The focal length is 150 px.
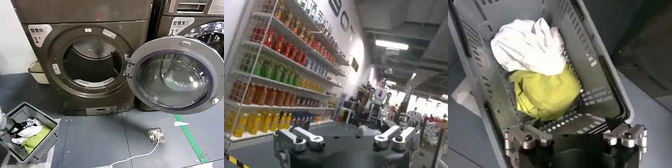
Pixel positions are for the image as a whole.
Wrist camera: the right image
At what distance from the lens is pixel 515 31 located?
45.2 cm

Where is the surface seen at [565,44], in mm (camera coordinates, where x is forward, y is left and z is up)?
(492, -20, 130)

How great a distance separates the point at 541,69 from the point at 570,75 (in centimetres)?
9.6

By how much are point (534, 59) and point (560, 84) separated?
106 millimetres

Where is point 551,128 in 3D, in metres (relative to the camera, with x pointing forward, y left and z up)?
(0.486, 0.027, -0.145)

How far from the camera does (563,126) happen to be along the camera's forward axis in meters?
0.468

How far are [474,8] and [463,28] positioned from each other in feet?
0.218

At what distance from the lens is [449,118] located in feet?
1.577

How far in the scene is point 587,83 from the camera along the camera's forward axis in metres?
0.449

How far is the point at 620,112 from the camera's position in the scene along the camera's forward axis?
1.097ft

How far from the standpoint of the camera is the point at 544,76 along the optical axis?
1.496 feet

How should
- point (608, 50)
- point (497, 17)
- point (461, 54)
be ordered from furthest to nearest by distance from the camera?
point (608, 50) → point (497, 17) → point (461, 54)

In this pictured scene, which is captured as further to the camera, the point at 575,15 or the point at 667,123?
the point at 667,123

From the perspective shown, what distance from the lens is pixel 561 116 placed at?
50.2 centimetres

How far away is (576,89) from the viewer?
47.0 cm

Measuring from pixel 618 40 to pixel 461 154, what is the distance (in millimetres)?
679

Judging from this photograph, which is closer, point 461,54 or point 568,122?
point 461,54
